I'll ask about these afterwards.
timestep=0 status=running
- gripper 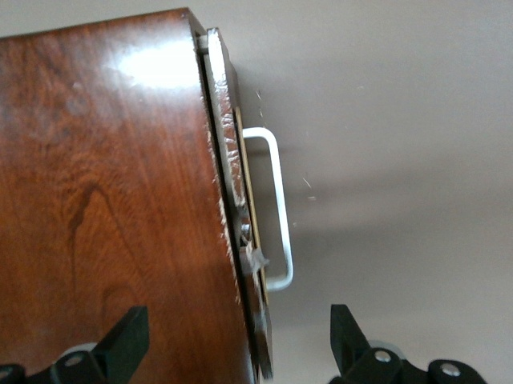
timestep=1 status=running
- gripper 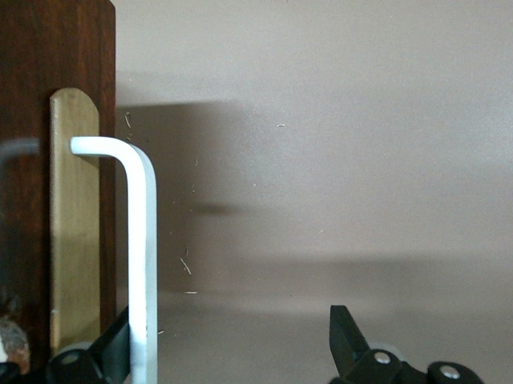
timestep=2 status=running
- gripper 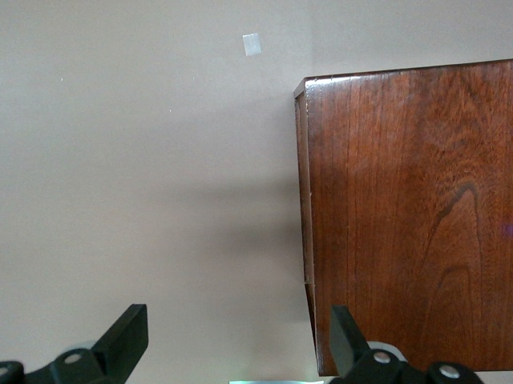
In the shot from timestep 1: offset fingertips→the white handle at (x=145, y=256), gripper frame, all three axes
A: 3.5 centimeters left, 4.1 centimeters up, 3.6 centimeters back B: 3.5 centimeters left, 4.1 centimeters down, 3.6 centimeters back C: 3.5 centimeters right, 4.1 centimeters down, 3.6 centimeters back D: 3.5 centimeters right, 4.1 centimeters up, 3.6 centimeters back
A
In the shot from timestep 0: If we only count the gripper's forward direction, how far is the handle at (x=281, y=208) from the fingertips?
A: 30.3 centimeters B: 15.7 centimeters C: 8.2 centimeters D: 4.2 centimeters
A
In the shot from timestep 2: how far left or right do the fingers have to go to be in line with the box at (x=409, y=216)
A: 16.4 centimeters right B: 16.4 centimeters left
A
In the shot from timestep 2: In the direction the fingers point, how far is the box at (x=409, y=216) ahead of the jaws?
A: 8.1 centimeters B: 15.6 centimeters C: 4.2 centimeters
B
